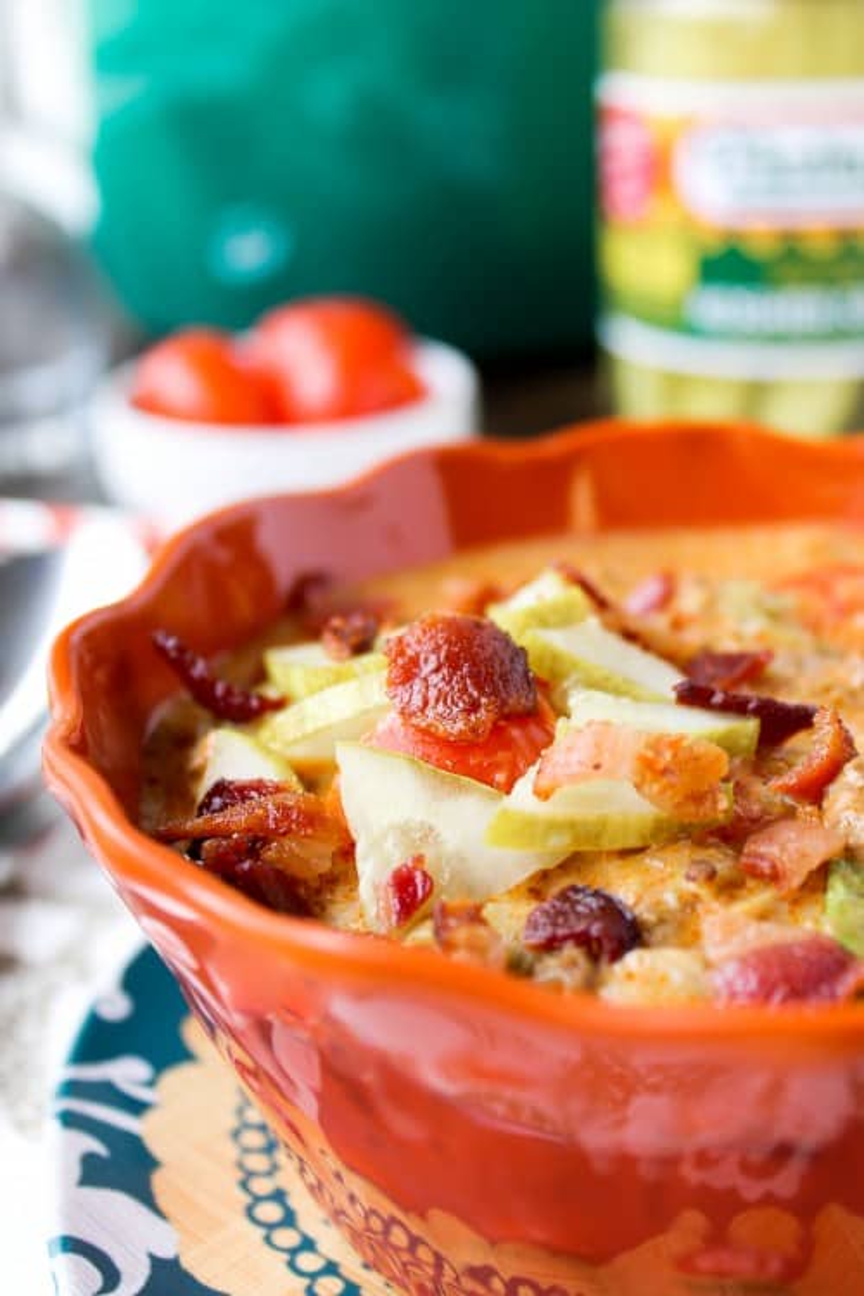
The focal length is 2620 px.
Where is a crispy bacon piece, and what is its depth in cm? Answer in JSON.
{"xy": [641, 764], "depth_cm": 34.5}
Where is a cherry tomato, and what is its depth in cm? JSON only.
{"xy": [474, 756], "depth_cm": 35.6}
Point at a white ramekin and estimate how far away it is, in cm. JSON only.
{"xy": [265, 455], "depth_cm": 57.9}
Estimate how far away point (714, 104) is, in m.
0.56
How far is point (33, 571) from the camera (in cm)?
50.3
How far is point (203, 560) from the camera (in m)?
0.41
